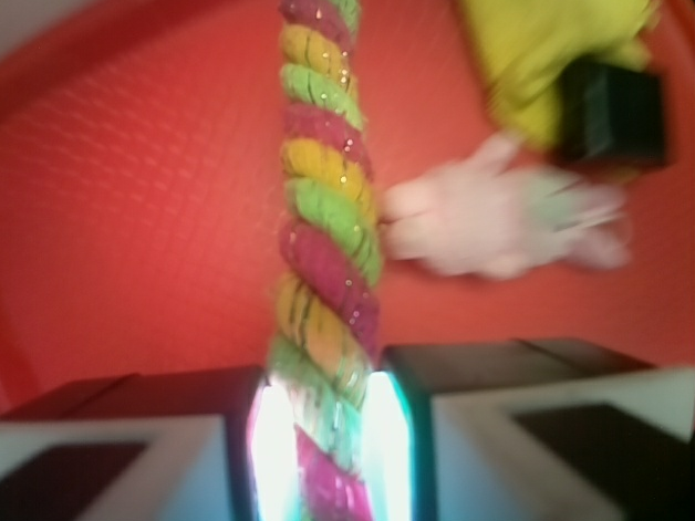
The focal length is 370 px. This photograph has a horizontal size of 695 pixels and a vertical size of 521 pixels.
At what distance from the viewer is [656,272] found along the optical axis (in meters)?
0.17

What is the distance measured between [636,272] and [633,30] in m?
0.11

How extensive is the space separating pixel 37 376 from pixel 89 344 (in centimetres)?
3.1

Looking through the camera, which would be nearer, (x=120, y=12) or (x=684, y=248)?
(x=120, y=12)

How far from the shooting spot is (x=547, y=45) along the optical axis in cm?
14.3

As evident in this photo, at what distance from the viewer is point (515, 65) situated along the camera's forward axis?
146 mm

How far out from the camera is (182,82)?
0.15 meters

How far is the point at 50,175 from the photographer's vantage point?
0.15 meters

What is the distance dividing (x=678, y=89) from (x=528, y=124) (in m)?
0.09

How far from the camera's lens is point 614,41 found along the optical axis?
14.4 cm

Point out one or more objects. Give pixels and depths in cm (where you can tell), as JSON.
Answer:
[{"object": "tray floor", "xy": [134, 216], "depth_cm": 15.1}, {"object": "rope", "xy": [323, 228]}, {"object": "yellow cloth", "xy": [539, 50], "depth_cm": 14.3}, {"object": "bunny", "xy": [489, 223], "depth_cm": 12.8}, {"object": "black box", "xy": [611, 111], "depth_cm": 14.0}]

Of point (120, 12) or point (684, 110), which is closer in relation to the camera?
point (120, 12)

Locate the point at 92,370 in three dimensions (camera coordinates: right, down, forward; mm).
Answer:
(-112, 48, 149)

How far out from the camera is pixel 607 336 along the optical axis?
16.5 centimetres

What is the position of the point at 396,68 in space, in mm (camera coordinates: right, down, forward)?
(22, -84, 158)

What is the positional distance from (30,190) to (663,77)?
280 mm

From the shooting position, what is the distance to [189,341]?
0.15 m
